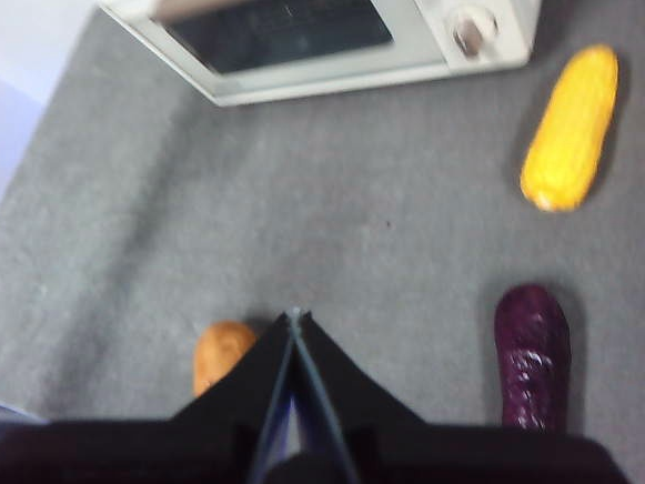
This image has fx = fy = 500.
### Would turning the camera right swing it toward or away from the corn?
1: toward 2: away from
1: toward

### Is there more horizontal room between the corn and the left edge of the photo than between it and the right edge?
1: yes 2: no
1: yes

